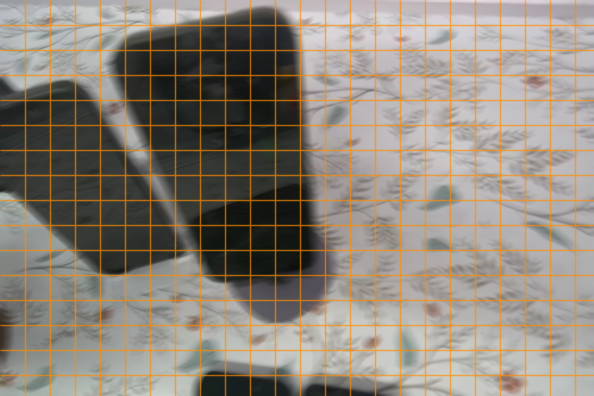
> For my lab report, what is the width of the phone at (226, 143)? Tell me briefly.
The phone at (226, 143): about 0.069 m.
